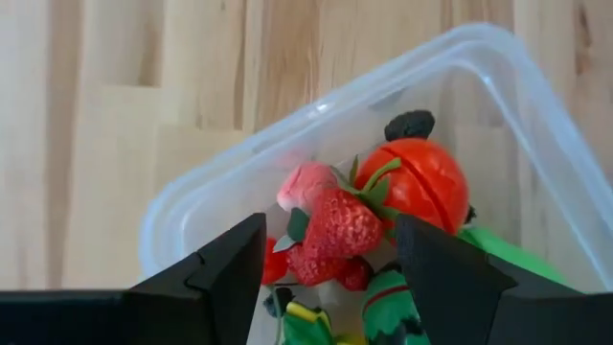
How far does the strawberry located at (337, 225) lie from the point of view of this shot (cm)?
12.3cm
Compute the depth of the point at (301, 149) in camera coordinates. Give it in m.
0.182m
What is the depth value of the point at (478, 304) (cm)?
6.4cm
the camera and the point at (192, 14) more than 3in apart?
Yes
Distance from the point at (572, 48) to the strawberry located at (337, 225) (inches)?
8.6in
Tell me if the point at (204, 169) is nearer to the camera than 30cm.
Yes
